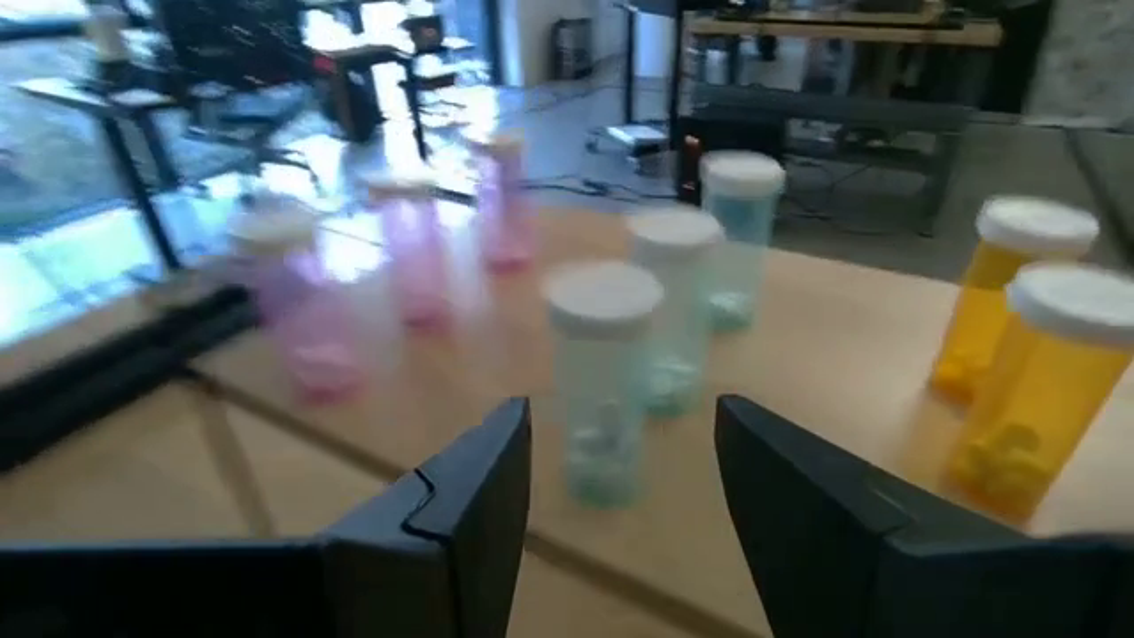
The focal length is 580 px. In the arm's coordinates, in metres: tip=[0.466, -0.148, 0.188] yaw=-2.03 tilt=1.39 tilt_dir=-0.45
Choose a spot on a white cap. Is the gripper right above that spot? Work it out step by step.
White cap: at (1030, 224)
Going straight down, the gripper lands at: (635, 579)
Offset right in the picture: about 0.115 m
Offset up in the picture: about 0.063 m
Picture right, in the arm's axes = (cos(yaw), sin(yaw)) = (cos(-2.03), sin(-2.03)) = (-0.443, -0.896)
Picture up, in the arm's axes = (-sin(yaw), cos(yaw)) = (0.896, -0.443)
Move = offset right * picture right + offset up * picture up = 0.115 * (-0.443, -0.896) + 0.063 * (0.896, -0.443) = (0.006, -0.131) m
Target = tip + move = (0.466, -0.148) + (0.006, -0.131) = (0.472, -0.279) m
Distance to move = sqrt(0.006^2 + (-0.131)^2) = 0.131 m
Lined up (within 0.02 m)? 0.131 >= 0.02, so no
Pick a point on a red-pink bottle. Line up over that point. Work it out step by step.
Red-pink bottle: at (305, 311)
Going straight down, the gripper lands at: (635, 579)
Offset right in the picture: about -0.097 m
Offset up in the picture: about 0.069 m
Picture right, in the arm's axes = (cos(yaw), sin(yaw)) = (cos(-2.03), sin(-2.03)) = (-0.443, -0.896)
Picture up, in the arm's axes = (-sin(yaw), cos(yaw)) = (0.896, -0.443)
Move = offset right * picture right + offset up * picture up = -0.097 * (-0.443, -0.896) + 0.069 * (0.896, -0.443) = (0.105, 0.056) m
Target = tip + move = (0.466, -0.148) + (0.105, 0.056) = (0.571, -0.092) m
Distance to move = sqrt(0.105^2 + 0.056^2) = 0.119 m
Lined up before moving (within 0.02 m)? 0.119 >= 0.02, so no
